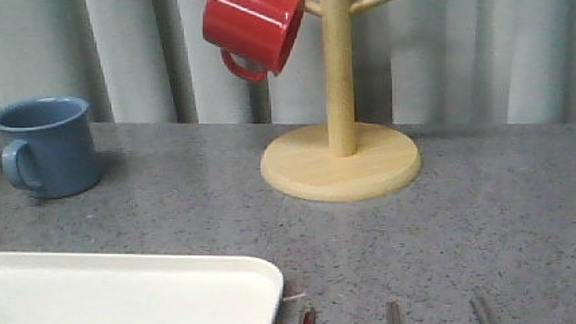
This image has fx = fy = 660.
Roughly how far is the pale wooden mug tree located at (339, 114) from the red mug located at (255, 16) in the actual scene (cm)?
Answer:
11.3 centimeters or so.
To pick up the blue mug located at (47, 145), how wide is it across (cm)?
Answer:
The blue mug located at (47, 145): about 7.4 centimeters.
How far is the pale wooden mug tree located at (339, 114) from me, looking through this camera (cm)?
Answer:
Estimated at 59.5 centimeters.
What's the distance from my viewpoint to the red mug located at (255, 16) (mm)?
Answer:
It's 522 millimeters away.
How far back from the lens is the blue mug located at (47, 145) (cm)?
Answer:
I'd say 54.6 centimeters.
